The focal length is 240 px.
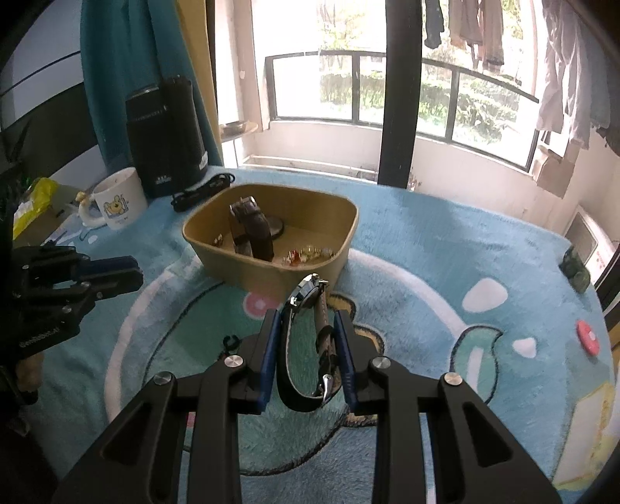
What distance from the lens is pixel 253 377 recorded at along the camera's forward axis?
71mm

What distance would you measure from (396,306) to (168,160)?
407 millimetres

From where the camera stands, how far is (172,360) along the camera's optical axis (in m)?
0.162

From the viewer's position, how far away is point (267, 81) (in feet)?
5.190

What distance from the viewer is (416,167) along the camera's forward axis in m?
1.530

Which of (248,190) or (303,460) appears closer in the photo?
(303,460)

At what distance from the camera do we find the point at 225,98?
4.801ft

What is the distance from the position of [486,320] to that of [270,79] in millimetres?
2131

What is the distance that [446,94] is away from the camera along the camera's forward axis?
1.144 meters

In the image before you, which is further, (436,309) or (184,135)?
(184,135)

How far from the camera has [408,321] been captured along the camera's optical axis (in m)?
0.180

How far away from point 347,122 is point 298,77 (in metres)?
0.552

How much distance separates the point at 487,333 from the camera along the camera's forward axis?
0.513 ft

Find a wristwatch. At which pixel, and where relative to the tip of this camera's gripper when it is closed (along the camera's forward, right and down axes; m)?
(310,294), offset (-0.003, 0.000, -0.017)

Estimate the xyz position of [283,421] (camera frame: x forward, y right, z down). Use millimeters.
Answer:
(130, -17, 109)

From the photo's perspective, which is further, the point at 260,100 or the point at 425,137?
the point at 260,100

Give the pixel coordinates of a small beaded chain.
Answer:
(310, 254)

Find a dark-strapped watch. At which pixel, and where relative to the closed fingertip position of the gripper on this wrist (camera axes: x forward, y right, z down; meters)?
(252,228), offset (0.058, -0.046, -0.059)

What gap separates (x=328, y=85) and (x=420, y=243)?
5.822 ft

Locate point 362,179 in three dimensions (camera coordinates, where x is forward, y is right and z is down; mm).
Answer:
(1749, 418, -604)
